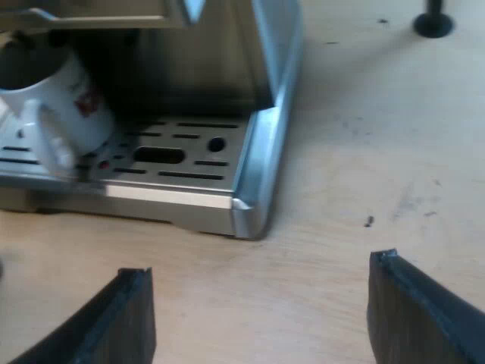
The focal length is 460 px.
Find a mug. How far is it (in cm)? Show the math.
Position in the image: (48, 89)
Endpoints: (20, 122), (90, 78)
Span in the image = sqrt((90 - 20)^2 + (122 - 78)^2) = 83 px
True span ≈ 7.8 cm
Distance from the camera = focal length * true span / span in the image = 460 * 7.8 / 83 = 43.2 cm
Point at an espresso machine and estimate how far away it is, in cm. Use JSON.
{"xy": [194, 76], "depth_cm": 46.4}
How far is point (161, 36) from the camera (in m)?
0.429
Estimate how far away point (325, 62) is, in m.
0.575
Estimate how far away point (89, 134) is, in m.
0.458
